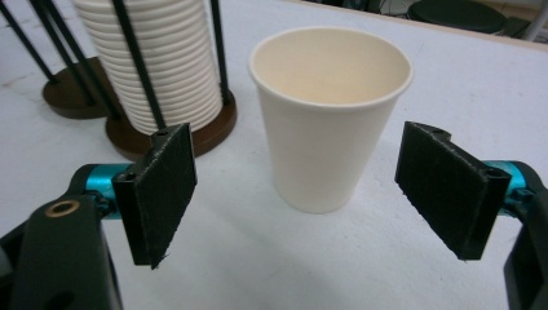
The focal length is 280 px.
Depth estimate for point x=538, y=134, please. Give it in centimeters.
Its depth is about 22.1 centimeters.
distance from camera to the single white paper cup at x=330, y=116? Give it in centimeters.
That's 11.6 centimeters.
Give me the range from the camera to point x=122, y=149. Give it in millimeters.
Depth: 205 millimeters.
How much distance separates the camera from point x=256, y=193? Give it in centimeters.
Roughly 18.8 centimeters.
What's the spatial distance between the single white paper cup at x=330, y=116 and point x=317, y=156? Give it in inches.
It comes to 1.1 inches.
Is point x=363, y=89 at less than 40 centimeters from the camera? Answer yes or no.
yes
